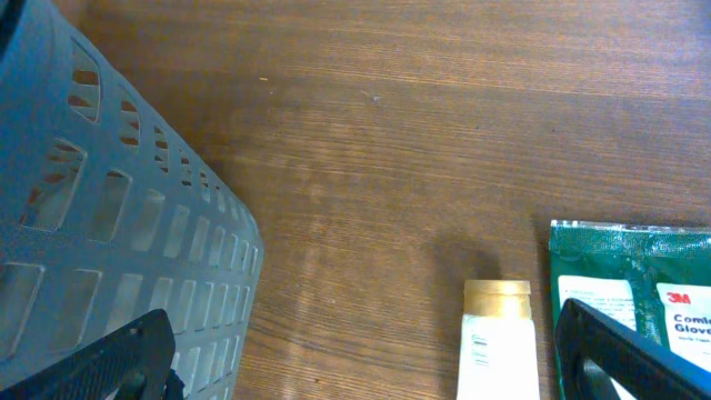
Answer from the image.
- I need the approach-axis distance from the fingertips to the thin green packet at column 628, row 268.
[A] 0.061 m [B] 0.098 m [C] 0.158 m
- [C] 0.158 m
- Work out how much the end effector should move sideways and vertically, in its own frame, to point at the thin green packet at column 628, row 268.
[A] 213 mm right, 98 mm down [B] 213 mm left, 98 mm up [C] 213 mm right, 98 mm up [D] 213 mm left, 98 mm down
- [A] 213 mm right, 98 mm down
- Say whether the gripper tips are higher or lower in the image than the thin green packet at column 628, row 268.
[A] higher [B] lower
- [B] lower
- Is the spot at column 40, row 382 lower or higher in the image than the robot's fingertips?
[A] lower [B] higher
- [A] lower
